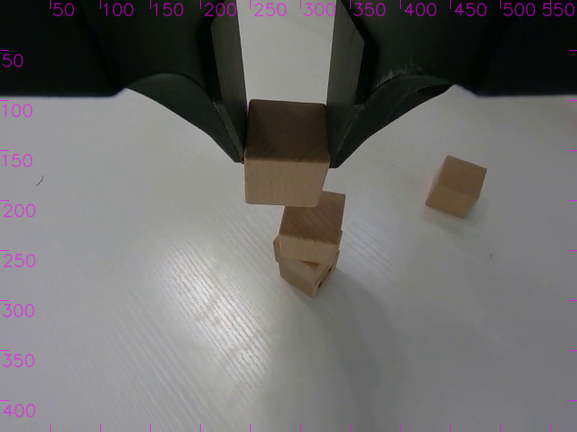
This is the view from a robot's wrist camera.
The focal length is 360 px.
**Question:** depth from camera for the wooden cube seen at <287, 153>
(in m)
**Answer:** 0.125 metres

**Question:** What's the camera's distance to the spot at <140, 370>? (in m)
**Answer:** 0.227 metres

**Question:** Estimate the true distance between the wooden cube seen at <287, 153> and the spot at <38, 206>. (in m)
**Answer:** 0.267 metres

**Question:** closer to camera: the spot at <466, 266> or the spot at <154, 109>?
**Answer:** The spot at <466, 266>

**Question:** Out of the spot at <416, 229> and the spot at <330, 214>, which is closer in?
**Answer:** The spot at <330, 214>

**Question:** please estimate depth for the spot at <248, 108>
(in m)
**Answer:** 0.135 metres

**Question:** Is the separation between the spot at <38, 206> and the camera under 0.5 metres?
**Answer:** Yes

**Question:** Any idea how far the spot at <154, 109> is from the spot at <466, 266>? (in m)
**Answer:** 0.307 metres

